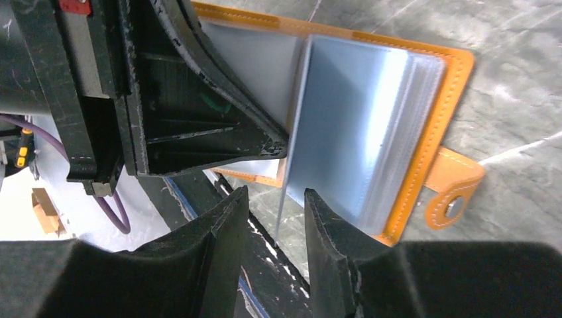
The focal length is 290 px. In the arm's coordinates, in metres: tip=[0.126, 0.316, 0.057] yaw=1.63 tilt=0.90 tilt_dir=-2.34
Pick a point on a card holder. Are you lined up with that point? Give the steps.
Card holder: at (453, 185)
Going straight down, the gripper lands at: (303, 182)
Gap right in the image ≈ 0.074 m
Gap up in the image ≈ 0.013 m
Image right, in the arm's axes = (cos(yaw), sin(yaw)) = (cos(1.63), sin(1.63)) = (-0.059, 0.998)
Image up, in the arm's axes = (-sin(yaw), cos(yaw)) = (-0.998, -0.059)
Move = gap right · image right + gap up · image up = 0.074 · (-0.059, 0.998) + 0.013 · (-0.998, -0.059) = (-0.017, 0.073) m
Goal = tip + move = (0.126, 0.316) + (-0.017, 0.073) = (0.109, 0.389) m
Distance to move = √((-0.017)² + 0.073²) = 0.075 m
Lined up (within 0.02 m)? 0.075 ≥ 0.02, so no
